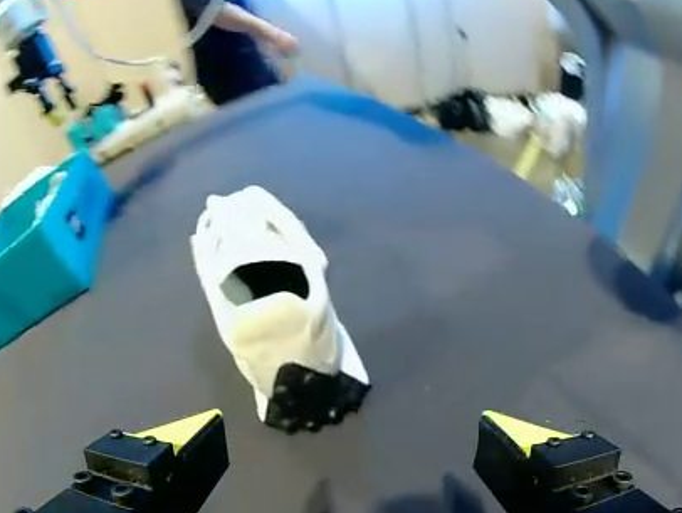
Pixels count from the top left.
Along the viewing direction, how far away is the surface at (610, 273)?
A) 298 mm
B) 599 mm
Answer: A) 298 mm
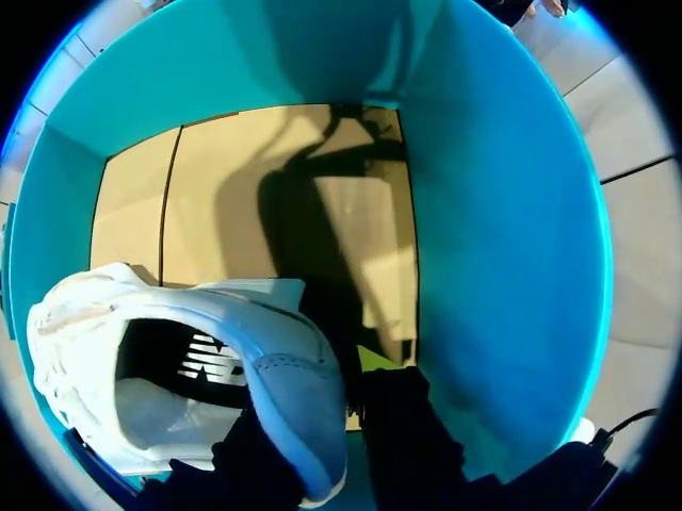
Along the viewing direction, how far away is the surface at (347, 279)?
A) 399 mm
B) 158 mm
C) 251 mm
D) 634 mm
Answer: B) 158 mm
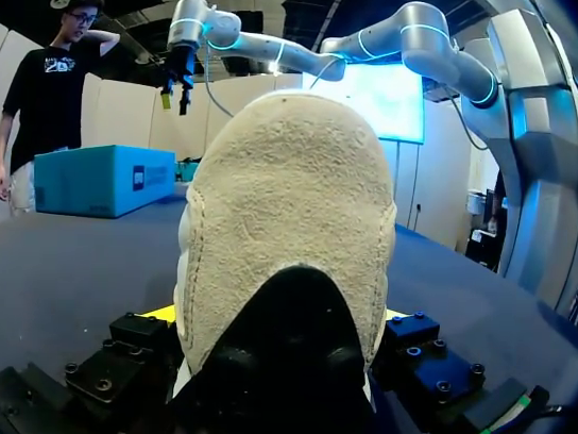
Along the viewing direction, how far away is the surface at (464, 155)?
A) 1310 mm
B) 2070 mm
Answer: B) 2070 mm
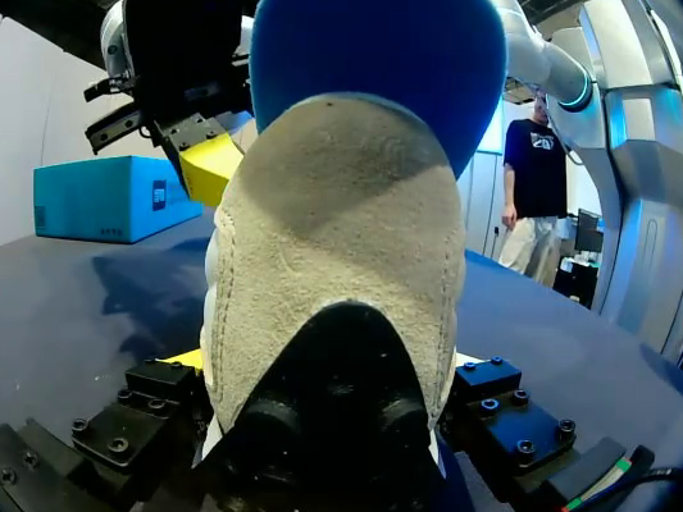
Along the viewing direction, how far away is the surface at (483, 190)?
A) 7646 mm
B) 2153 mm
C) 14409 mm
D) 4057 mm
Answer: B) 2153 mm
